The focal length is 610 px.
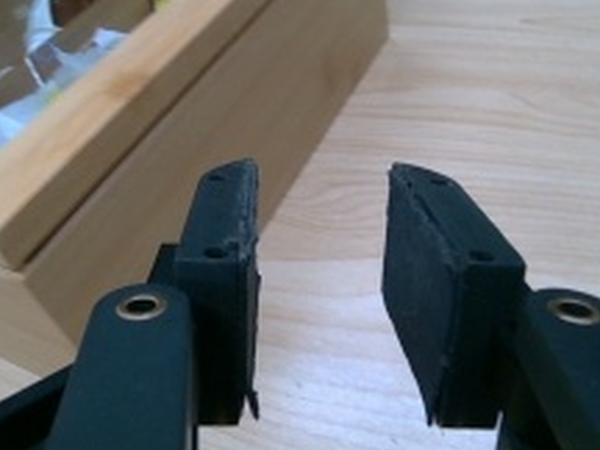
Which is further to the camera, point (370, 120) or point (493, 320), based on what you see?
point (370, 120)

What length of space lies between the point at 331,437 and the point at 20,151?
11.6 cm

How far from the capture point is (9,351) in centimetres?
20.1

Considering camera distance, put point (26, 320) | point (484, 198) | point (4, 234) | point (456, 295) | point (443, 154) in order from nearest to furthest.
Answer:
point (456, 295) < point (4, 234) < point (26, 320) < point (484, 198) < point (443, 154)

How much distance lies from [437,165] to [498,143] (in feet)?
0.089

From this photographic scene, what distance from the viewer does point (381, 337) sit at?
0.197 m

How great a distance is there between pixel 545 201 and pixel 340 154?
0.275ft

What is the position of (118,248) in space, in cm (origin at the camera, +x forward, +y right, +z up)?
(16.5, -5.0, -0.6)

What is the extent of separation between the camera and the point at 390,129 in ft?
0.871

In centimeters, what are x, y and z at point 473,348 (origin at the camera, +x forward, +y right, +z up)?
(7.7, 2.1, -1.5)

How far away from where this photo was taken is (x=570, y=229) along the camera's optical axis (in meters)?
0.212

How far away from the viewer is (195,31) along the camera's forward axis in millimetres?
175

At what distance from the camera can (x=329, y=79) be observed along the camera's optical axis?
26.3cm

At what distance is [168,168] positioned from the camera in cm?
17.7

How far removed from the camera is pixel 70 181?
14.4cm

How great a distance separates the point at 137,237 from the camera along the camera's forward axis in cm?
17.2

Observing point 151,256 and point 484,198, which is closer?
point 151,256

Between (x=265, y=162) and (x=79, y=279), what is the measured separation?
9.4 cm

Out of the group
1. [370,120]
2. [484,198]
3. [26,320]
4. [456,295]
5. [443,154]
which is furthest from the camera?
[370,120]

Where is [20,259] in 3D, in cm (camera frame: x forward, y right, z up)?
(13.6, -6.4, -0.8)

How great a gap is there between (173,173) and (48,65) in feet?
0.266

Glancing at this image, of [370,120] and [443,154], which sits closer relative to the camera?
[443,154]

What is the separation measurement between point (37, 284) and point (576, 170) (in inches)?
7.51
